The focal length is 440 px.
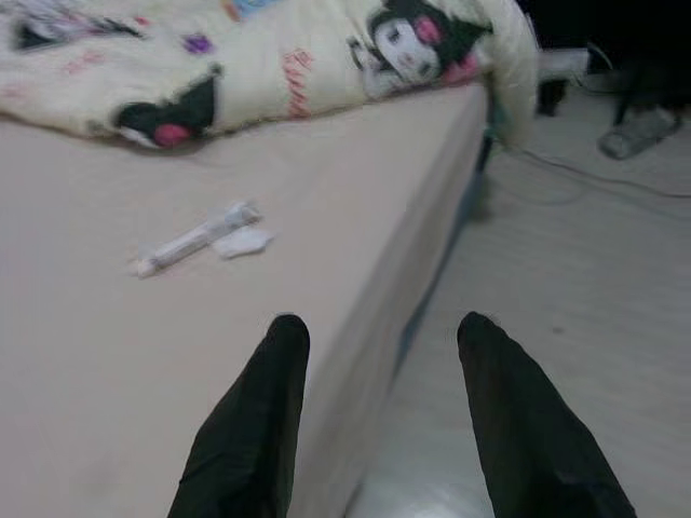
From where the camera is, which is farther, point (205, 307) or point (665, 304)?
point (665, 304)

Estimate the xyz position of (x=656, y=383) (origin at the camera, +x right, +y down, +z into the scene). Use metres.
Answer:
(0.597, 0.246, 0.842)

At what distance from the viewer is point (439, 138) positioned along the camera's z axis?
595 mm

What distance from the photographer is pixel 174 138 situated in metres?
0.550

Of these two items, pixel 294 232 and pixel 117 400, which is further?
pixel 294 232

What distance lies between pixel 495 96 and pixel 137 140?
56.1cm

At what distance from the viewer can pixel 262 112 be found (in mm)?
583

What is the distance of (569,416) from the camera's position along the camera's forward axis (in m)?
0.072

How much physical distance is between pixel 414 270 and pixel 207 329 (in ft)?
0.819

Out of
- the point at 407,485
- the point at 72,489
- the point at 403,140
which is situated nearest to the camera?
the point at 72,489

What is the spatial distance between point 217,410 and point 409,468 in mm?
778

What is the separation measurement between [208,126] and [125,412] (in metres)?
0.353

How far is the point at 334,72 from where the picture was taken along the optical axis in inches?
23.33

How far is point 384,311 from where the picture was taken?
47.7 centimetres

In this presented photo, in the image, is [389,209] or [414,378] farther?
[414,378]

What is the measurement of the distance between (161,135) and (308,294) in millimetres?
285

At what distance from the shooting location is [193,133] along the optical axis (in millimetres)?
557

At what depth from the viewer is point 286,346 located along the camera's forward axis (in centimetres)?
9.0

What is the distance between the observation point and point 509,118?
78.4 cm

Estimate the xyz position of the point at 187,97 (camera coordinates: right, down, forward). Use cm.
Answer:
(-20.2, -19.9, 54.5)

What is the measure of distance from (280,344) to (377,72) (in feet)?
1.922

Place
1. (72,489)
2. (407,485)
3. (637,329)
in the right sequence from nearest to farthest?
1. (72,489)
2. (407,485)
3. (637,329)

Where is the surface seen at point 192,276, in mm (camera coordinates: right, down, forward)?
(-165, 21, 463)
